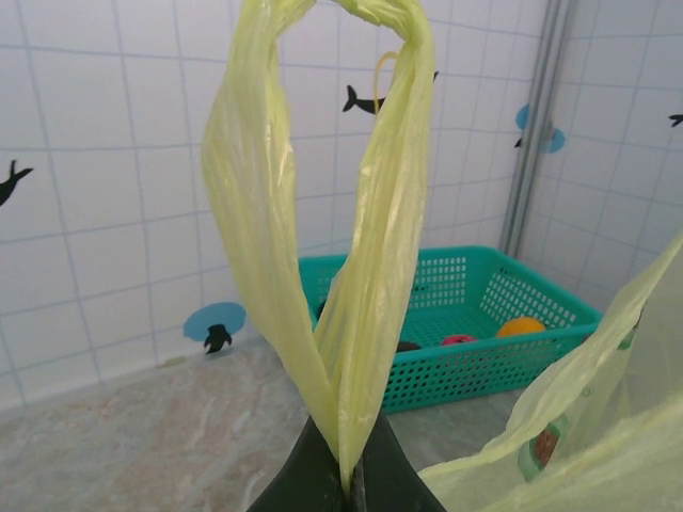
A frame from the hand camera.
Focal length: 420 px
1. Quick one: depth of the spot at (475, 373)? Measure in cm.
Maybe 47 cm.
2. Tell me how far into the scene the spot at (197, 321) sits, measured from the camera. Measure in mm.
581 mm, roughly.
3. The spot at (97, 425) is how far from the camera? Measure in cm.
45 cm from the camera.
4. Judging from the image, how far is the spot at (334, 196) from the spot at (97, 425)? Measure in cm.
~42 cm
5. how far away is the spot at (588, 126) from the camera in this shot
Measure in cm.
It's 74 cm away.
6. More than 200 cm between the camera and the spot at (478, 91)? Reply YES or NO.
NO.
